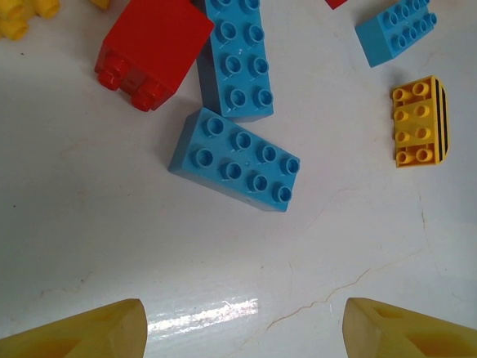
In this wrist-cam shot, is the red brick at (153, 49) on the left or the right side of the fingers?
left
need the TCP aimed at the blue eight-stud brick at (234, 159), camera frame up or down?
up
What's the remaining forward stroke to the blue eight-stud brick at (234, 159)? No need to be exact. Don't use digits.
three inches
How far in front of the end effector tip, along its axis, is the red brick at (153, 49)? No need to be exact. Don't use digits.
three inches
